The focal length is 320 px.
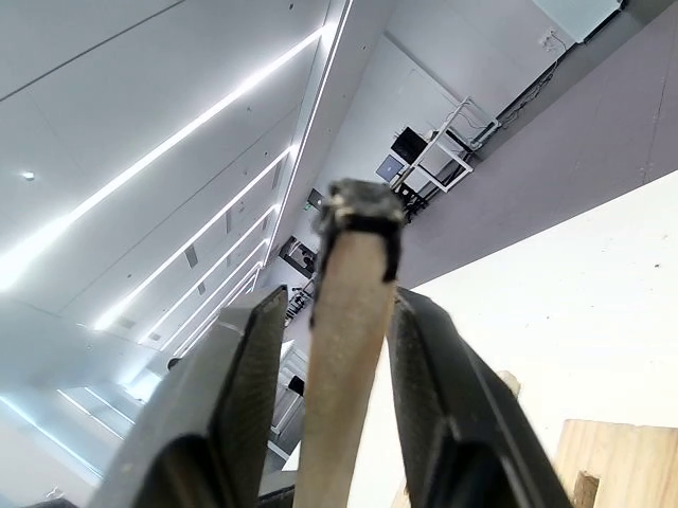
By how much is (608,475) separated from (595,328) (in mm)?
132

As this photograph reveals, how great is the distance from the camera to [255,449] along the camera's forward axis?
0.251 feet

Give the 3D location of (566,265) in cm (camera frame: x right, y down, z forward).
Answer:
(24.4, -0.7, 34.5)

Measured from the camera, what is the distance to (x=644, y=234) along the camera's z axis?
11.11 inches

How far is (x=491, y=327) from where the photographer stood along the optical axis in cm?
38.1

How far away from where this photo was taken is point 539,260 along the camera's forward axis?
0.392 metres

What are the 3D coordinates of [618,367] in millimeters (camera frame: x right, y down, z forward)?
(196, 67, 224)

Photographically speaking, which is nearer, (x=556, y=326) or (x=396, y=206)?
(x=396, y=206)

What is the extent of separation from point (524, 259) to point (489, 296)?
6.5cm

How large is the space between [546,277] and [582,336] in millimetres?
107

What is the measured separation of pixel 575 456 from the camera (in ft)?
0.615

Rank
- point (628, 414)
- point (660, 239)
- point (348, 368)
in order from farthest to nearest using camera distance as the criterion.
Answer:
point (660, 239), point (628, 414), point (348, 368)

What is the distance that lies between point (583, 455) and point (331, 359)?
0.652 ft

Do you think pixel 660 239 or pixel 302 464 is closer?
pixel 302 464

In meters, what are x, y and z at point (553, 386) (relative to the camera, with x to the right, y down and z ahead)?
(0.173, 0.092, 0.258)

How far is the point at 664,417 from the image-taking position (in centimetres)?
17.9

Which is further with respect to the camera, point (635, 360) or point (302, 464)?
point (635, 360)

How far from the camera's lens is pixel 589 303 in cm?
28.4

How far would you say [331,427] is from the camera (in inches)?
3.23

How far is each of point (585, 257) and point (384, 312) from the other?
35.3 centimetres

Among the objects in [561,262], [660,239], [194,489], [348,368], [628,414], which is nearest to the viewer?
[194,489]

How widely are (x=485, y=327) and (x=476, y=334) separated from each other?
0.048ft

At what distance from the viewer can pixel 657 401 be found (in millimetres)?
187
